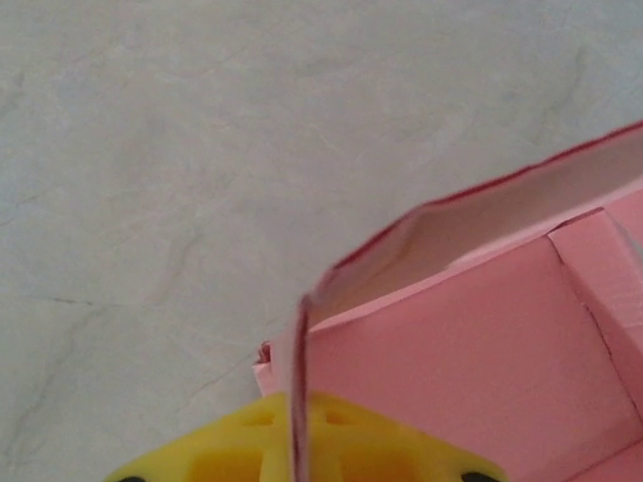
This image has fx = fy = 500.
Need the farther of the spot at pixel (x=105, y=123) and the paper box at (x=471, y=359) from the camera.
the spot at pixel (x=105, y=123)
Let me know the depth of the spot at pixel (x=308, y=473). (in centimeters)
approximately 6.4 centimeters
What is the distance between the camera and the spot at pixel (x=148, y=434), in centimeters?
approximately 20.8 centimeters
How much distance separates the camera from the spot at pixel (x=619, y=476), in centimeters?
approximately 20.2 centimeters
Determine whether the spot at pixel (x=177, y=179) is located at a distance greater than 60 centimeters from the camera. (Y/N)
N
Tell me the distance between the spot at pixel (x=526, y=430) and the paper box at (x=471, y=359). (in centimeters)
approximately 3.5 centimeters
